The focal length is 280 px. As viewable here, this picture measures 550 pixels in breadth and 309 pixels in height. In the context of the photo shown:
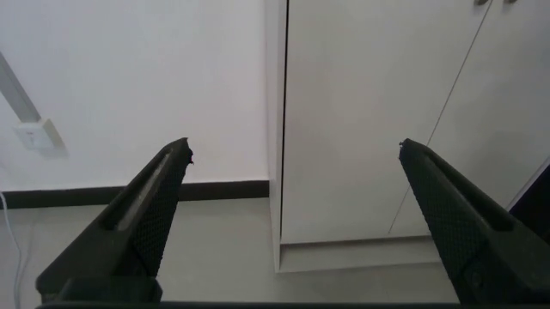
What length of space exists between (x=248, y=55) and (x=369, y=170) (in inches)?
13.04

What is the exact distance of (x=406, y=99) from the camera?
37.7 centimetres

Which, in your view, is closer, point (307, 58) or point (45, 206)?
point (307, 58)

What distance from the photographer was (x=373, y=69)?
0.343 m

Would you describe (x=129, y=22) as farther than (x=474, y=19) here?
Yes

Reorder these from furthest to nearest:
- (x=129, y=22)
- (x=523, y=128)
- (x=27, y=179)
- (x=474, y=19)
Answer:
(x=27, y=179), (x=129, y=22), (x=523, y=128), (x=474, y=19)

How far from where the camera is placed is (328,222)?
1.762 ft

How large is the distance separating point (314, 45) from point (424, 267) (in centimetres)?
62.8

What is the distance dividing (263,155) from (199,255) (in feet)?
0.957

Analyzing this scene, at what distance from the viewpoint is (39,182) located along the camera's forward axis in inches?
28.07

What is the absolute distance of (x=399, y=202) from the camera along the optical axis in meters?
0.521

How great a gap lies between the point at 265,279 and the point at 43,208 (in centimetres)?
64.5

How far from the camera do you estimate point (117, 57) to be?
1.811ft

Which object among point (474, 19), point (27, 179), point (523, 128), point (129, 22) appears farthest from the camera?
point (27, 179)

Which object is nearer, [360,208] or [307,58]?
[307,58]

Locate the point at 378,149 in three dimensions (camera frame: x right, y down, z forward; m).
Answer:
(0.161, -0.014, 0.429)

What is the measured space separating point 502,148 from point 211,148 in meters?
0.582

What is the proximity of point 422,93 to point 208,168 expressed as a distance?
53.3cm

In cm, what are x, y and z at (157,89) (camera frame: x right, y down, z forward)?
(-25.2, -15.0, 59.9)

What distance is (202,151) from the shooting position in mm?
702

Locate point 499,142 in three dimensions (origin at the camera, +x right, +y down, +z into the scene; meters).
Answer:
(0.355, -0.027, 0.431)

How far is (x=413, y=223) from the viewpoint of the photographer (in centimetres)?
58.1

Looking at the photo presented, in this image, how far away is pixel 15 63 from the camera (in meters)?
0.541
